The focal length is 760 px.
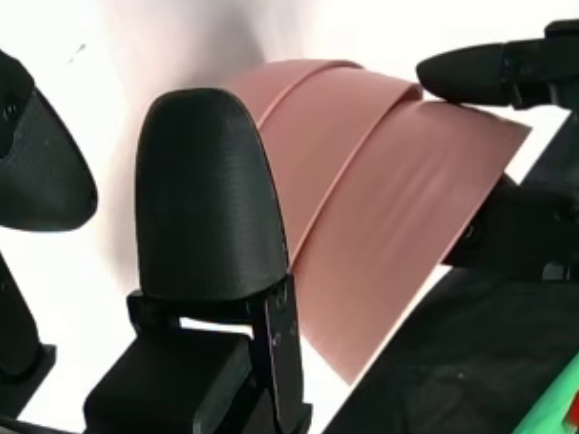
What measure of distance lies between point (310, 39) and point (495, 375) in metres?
0.60

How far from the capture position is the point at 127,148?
31.9 centimetres

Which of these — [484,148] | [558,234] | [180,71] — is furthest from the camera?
[180,71]

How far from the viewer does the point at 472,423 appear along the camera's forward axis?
87.1 cm

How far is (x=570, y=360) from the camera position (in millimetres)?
858

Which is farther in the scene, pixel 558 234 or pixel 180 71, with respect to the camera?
pixel 180 71

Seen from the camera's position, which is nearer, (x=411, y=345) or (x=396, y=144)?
(x=396, y=144)

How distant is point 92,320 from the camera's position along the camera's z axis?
1.103 ft

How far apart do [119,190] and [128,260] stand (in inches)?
1.48

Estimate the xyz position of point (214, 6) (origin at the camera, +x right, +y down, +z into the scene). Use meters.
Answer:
(-0.033, -0.090, 0.335)

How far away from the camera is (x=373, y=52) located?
1.500 ft

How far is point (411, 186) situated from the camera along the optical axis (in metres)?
0.28

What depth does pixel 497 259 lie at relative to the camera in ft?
0.87

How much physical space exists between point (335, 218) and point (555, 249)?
7.6cm

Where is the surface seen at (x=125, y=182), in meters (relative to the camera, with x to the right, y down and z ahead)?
(-0.071, -0.015, 0.326)

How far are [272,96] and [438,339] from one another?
0.66 meters

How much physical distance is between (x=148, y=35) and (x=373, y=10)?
17.2 cm

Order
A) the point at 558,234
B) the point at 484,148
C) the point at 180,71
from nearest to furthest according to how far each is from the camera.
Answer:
1. the point at 558,234
2. the point at 484,148
3. the point at 180,71

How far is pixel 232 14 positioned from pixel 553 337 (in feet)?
2.17

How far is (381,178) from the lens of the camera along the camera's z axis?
0.28 meters

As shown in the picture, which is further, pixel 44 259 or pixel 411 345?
pixel 411 345

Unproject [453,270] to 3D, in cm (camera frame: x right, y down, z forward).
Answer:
(19.8, 6.7, 94.0)

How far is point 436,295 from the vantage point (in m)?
0.94
